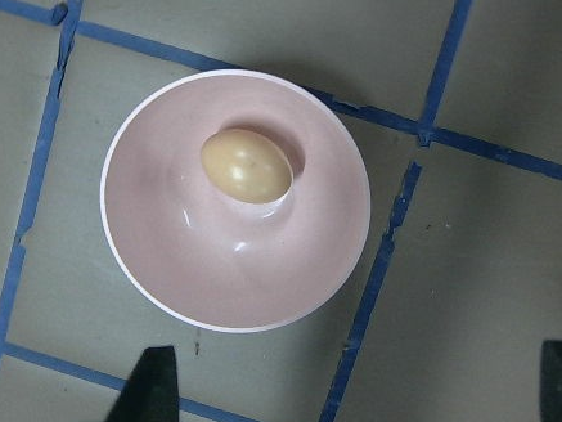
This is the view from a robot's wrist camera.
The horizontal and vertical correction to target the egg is 4.9 cm left and 2.9 cm up.
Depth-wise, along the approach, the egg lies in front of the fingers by 18.1 cm.
